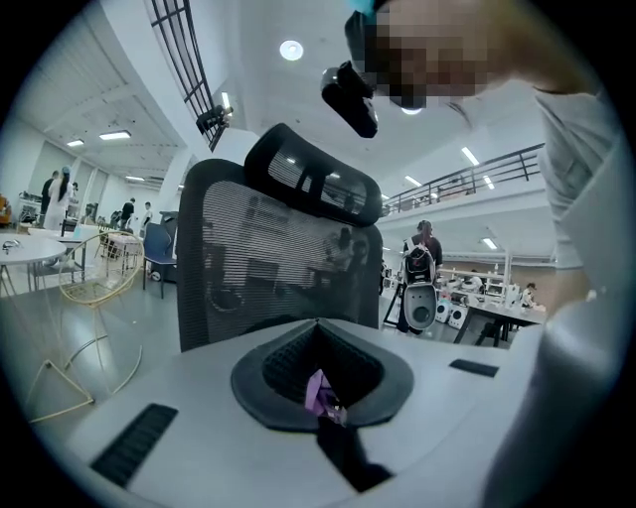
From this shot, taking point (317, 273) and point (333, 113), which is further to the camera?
point (333, 113)

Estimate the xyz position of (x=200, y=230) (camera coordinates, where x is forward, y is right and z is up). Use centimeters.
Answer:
(19.4, -17.5, 2.7)

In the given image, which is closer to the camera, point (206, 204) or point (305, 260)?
point (206, 204)

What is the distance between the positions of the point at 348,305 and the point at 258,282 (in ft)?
0.758

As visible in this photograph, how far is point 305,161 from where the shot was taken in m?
0.292

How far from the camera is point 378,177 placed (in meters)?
6.368

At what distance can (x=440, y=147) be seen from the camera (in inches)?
134.91

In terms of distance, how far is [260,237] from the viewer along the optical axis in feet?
0.868

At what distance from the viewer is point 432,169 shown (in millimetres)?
4473

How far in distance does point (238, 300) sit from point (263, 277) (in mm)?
60

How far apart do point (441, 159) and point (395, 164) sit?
5.975ft

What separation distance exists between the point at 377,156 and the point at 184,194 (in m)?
6.747

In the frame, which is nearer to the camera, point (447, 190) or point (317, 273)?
point (317, 273)

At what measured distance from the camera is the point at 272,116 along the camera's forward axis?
4.518 m

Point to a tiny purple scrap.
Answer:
(319, 392)

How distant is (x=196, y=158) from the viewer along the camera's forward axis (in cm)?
222.8

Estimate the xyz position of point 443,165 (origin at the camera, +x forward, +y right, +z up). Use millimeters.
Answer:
(4023, 4679, 3038)

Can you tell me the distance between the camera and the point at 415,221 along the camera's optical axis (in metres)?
3.648
